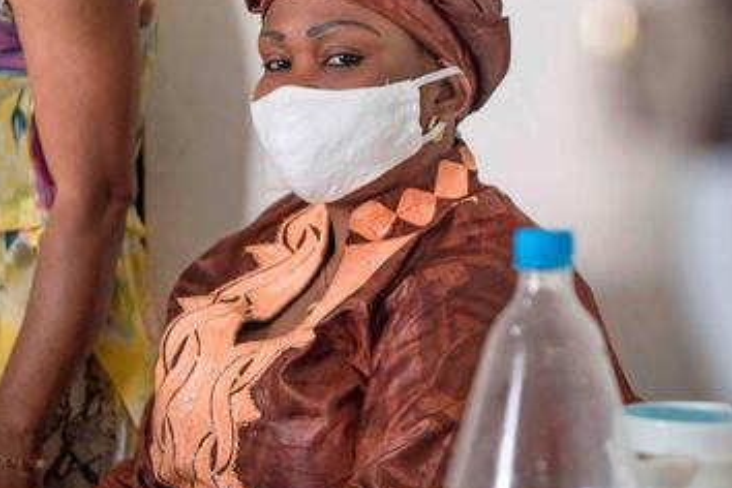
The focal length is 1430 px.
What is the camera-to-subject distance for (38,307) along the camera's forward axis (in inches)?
59.9

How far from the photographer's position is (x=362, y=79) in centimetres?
126

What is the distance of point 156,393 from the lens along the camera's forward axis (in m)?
1.39

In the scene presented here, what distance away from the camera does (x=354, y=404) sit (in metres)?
1.24

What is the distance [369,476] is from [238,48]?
0.49m

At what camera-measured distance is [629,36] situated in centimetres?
111

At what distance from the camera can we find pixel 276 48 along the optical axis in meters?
1.31

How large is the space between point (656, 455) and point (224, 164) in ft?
2.45

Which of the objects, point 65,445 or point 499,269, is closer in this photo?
point 499,269

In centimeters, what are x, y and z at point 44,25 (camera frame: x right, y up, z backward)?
(-32, 22, -148)

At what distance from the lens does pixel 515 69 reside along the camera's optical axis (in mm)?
1246

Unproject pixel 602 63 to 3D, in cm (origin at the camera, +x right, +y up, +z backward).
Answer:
(20, 15, -116)

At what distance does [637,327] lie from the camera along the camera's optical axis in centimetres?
110

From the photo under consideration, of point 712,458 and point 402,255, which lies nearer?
point 712,458

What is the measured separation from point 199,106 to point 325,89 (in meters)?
0.25

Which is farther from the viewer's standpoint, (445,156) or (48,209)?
(48,209)

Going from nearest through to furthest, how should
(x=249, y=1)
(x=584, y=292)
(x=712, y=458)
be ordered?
1. (x=712, y=458)
2. (x=584, y=292)
3. (x=249, y=1)

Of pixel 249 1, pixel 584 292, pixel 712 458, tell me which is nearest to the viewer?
pixel 712 458

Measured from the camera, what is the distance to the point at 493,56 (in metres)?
1.25

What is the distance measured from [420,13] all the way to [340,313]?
0.27m

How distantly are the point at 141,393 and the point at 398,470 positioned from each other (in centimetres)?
47

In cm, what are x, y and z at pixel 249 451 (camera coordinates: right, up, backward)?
(-10, -18, -127)

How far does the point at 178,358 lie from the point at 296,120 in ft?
0.85
